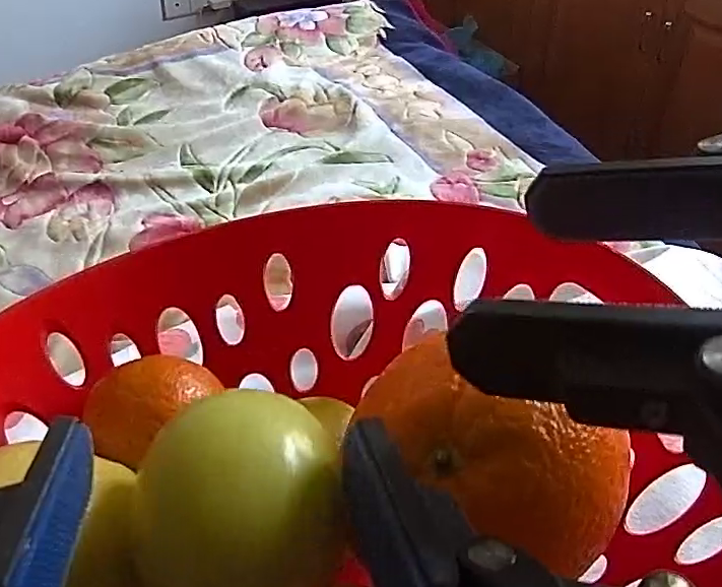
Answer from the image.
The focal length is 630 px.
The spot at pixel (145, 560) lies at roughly 112 millimeters from the camera.
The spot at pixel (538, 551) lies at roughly 122 millimeters from the camera.
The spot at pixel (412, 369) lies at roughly 141 millimeters from the camera.
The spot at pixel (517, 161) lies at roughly 905 millimeters from the camera.
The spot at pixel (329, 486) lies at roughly 120 millimeters from the camera.
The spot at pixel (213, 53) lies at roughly 1071 millimeters from the camera.
